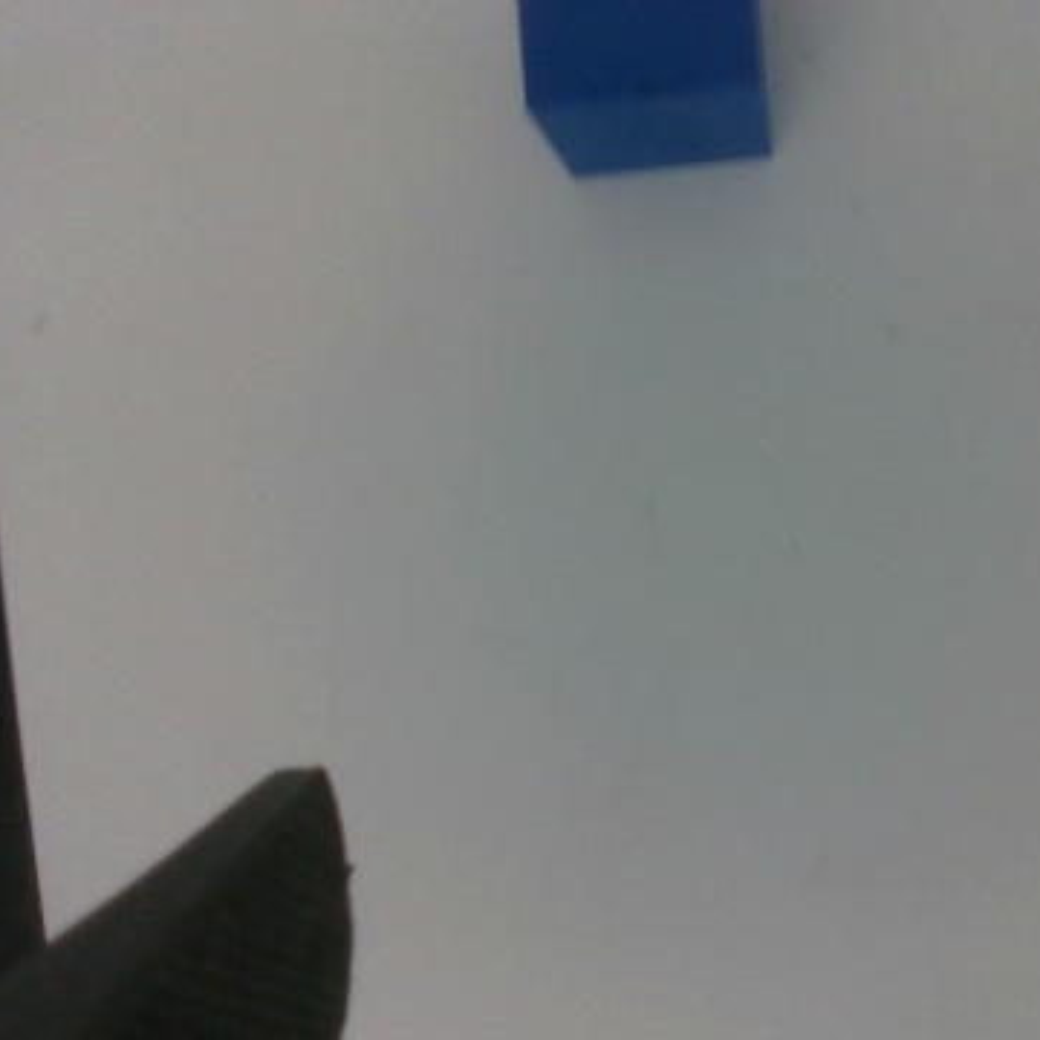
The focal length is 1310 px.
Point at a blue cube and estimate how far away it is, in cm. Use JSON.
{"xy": [645, 82], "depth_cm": 27.7}
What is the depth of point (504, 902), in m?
0.332
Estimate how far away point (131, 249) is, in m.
0.345
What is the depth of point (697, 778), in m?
0.326
